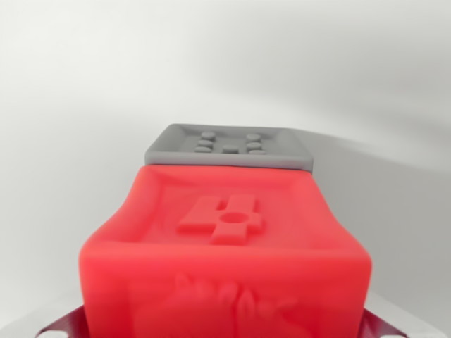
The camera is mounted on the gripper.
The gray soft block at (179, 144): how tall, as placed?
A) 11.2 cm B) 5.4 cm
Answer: B)
